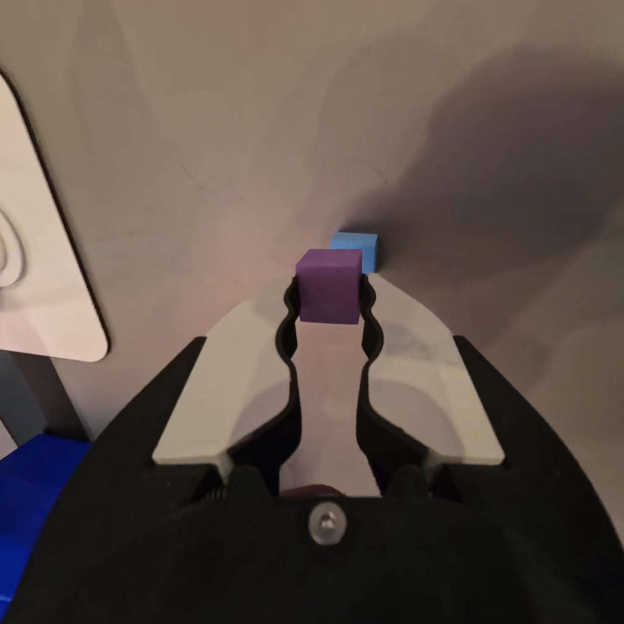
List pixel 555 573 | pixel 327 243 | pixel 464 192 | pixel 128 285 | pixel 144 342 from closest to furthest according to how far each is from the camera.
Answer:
pixel 555 573
pixel 464 192
pixel 327 243
pixel 128 285
pixel 144 342

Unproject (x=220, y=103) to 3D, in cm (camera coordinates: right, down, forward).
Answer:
(-4.9, -11.6, 17.5)

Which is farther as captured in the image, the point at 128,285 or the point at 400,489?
the point at 128,285

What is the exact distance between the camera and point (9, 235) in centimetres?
24.6

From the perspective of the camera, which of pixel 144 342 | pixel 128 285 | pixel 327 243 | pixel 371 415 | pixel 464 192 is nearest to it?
pixel 371 415

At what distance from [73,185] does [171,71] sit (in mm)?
108

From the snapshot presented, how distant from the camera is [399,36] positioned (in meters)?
0.141

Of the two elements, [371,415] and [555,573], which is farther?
[371,415]

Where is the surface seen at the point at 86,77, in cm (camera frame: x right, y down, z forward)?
(-12.8, -13.5, 18.7)

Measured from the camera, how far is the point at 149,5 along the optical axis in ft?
0.532

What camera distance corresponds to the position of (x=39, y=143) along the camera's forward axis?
214 mm

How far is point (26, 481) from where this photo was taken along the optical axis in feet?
1.072

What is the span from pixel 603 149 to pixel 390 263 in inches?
4.51

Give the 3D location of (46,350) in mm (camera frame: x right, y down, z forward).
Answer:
(-242, 35, 308)

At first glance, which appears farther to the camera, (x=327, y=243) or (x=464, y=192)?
(x=327, y=243)

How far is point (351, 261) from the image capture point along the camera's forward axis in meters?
0.123

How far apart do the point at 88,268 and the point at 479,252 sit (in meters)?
0.280

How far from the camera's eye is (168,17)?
0.532ft

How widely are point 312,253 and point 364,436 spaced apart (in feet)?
0.273

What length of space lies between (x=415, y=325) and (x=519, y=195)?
0.391ft

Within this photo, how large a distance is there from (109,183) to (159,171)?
1.59 inches

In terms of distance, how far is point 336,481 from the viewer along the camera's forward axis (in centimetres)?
30.2

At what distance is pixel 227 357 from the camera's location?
0.286 feet
